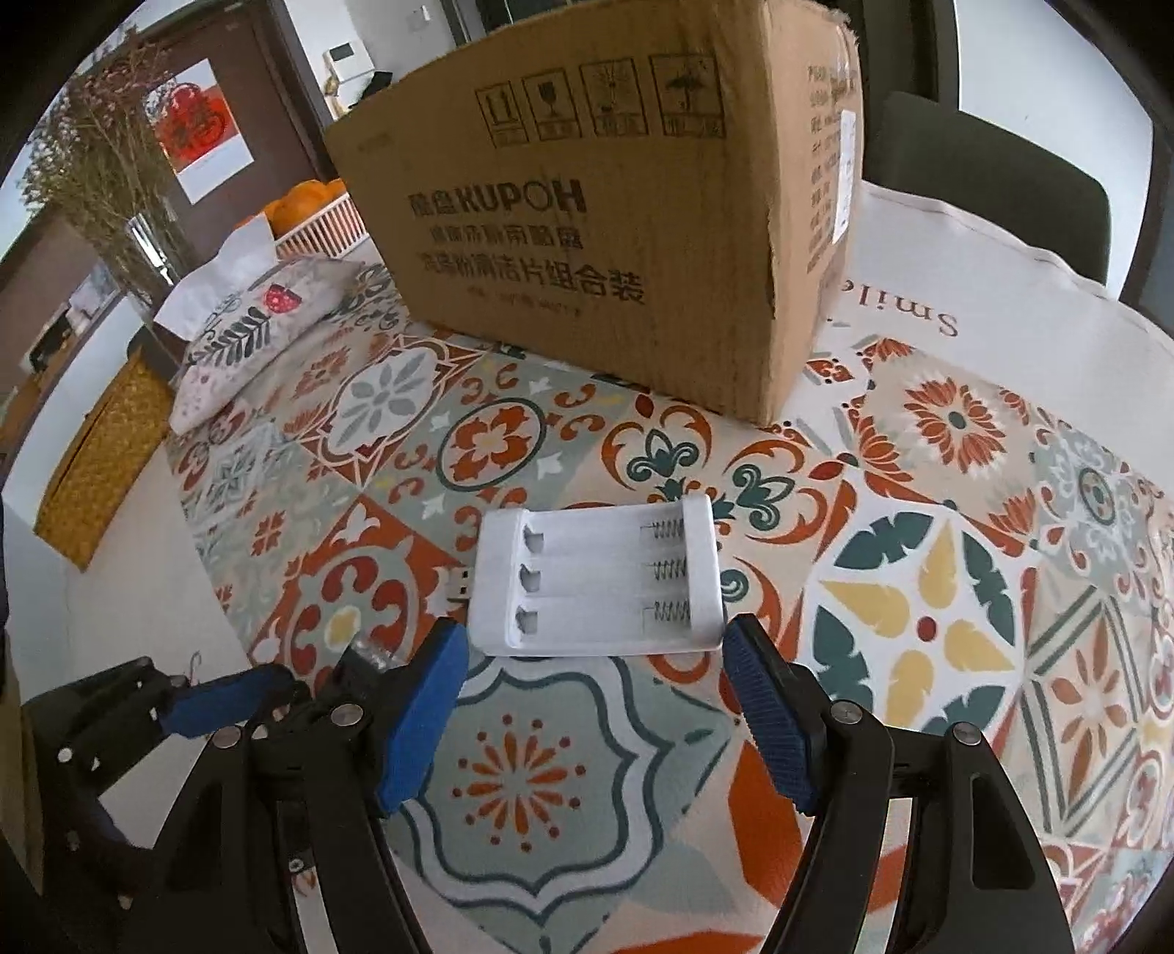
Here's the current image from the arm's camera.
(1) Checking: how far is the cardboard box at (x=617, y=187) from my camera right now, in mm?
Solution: 109
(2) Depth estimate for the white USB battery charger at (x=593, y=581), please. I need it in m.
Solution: 0.137
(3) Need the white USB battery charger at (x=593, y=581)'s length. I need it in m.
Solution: 0.072
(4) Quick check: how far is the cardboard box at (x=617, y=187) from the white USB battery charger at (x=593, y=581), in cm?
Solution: 12.0
